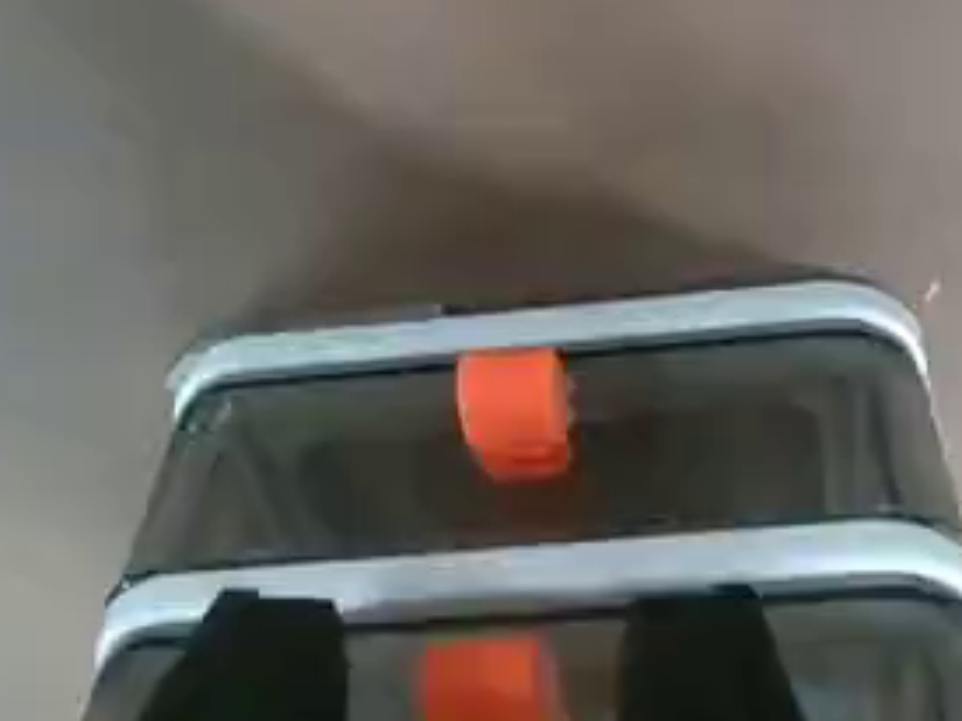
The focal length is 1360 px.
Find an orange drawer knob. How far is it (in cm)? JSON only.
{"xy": [487, 705], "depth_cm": 16.1}
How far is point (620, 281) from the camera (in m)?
0.225
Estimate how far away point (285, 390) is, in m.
0.224
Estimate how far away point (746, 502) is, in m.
0.191
